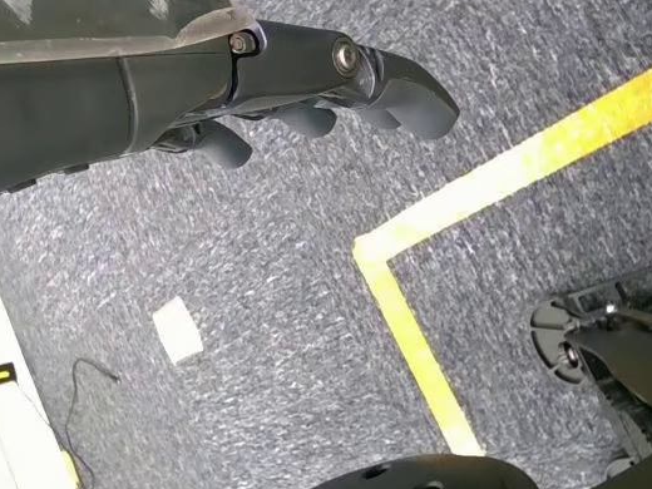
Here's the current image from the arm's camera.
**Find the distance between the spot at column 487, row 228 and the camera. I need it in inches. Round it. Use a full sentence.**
The distance from the camera to the spot at column 487, row 228 is 26 inches.

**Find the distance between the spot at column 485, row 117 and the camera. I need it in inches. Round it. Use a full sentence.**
The distance from the camera to the spot at column 485, row 117 is 25 inches.

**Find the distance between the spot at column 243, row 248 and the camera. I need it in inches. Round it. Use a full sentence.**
The distance from the camera to the spot at column 243, row 248 is 37 inches.

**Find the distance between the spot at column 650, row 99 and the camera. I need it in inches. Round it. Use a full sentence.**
The distance from the camera to the spot at column 650, row 99 is 21 inches.

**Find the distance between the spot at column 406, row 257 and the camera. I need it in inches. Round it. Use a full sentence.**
The distance from the camera to the spot at column 406, row 257 is 30 inches.

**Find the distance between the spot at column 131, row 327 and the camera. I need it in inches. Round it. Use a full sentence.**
The distance from the camera to the spot at column 131, row 327 is 49 inches.

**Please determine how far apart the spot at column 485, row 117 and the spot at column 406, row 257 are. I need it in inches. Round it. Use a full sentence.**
The distance separating the spot at column 485, row 117 and the spot at column 406, row 257 is roughly 8 inches.

